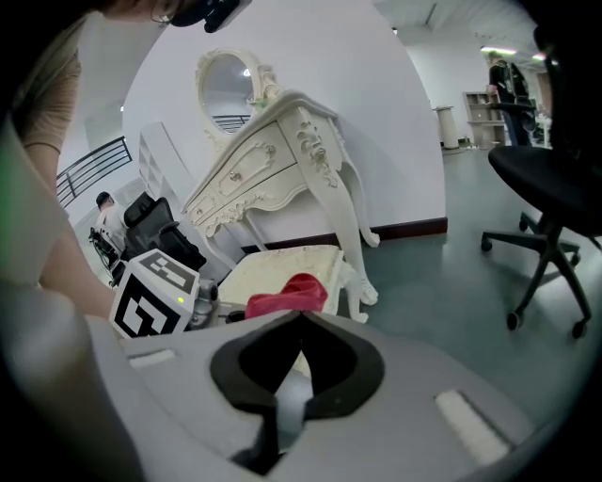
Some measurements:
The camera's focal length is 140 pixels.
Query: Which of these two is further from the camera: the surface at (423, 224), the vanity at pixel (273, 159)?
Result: The surface at (423, 224)
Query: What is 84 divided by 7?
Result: 84 divided by 7 is 12.
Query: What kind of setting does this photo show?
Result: An indoor office-like room
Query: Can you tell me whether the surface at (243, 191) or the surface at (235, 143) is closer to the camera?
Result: The surface at (235, 143)
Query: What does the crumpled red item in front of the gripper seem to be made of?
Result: Fabric or cloth
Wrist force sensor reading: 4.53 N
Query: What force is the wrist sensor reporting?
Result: The wrist sensor is reporting a force of 4.53 N.
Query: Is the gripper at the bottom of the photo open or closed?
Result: The gripper looks partly open, with a gap between its black jaws.
